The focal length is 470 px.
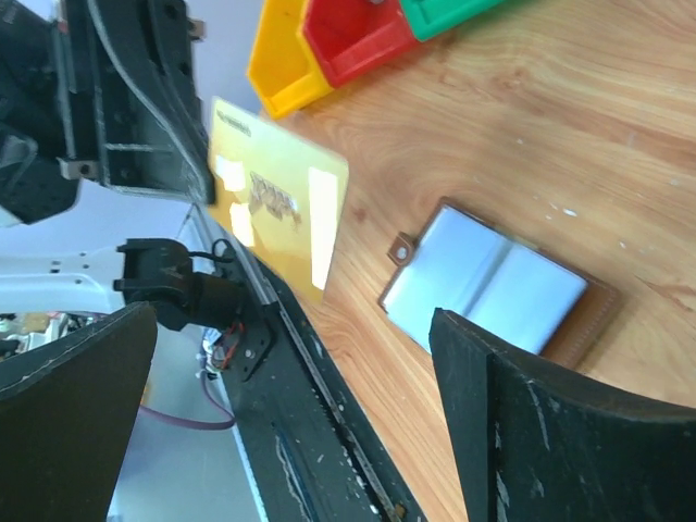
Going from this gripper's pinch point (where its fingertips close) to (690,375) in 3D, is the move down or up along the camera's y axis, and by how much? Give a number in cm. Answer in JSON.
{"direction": "down", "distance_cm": 3.7}

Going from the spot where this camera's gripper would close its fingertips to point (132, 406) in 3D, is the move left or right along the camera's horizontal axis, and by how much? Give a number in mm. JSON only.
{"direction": "left", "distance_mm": 41}

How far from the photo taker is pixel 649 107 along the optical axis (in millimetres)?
283

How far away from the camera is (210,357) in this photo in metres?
0.59

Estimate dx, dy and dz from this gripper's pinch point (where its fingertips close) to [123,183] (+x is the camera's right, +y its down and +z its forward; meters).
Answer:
(-0.103, -0.059, 0.093)

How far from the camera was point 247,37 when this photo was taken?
2.262 ft

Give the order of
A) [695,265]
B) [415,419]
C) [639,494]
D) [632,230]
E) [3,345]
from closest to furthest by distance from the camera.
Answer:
1. [639,494]
2. [695,265]
3. [632,230]
4. [415,419]
5. [3,345]

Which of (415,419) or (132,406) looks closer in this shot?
(132,406)

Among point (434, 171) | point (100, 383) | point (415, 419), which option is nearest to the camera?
point (100, 383)

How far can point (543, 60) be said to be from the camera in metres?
0.35

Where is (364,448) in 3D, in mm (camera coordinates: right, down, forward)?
(13, 152, 380)

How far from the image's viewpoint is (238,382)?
0.53 m

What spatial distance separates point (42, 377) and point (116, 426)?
3.8 cm

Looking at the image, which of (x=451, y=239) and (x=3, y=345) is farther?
(x=3, y=345)

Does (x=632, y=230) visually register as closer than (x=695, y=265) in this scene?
No

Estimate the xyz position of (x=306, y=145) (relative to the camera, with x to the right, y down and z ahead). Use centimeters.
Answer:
(-1.5, -3.9, 15.8)

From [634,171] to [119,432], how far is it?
292 mm

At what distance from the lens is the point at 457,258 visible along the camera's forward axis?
1.113 ft

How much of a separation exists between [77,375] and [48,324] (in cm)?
146.5

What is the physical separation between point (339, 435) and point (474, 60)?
1.102 ft

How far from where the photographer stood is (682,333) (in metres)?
0.24

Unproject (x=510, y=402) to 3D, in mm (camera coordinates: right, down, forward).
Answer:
(31, 27, 91)

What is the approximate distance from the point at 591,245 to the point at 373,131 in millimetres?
253

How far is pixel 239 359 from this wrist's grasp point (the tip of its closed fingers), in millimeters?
414

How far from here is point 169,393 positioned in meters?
0.67

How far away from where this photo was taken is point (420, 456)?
1.087 feet

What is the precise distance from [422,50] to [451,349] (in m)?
0.40
